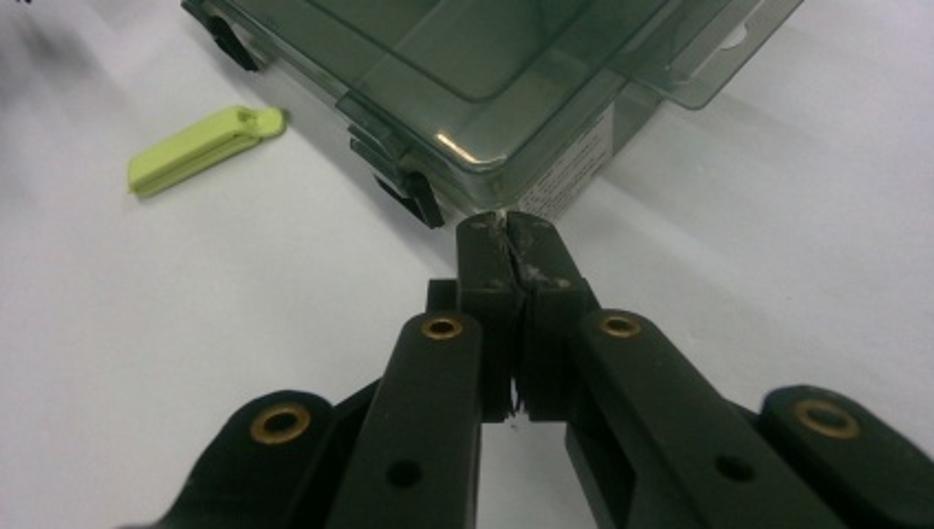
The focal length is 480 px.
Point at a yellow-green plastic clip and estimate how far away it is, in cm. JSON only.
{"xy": [232, 128], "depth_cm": 17.3}
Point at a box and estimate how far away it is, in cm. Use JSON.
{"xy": [494, 93], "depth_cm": 10.6}
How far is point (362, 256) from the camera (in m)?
0.151
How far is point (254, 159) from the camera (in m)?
0.181
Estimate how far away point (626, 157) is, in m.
0.142
